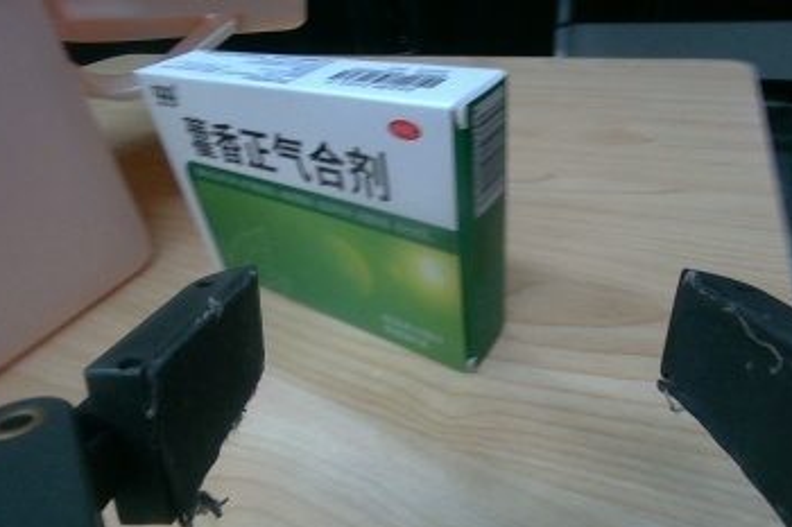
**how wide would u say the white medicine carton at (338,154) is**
0.093 m

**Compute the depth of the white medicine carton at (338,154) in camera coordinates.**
0.146 m

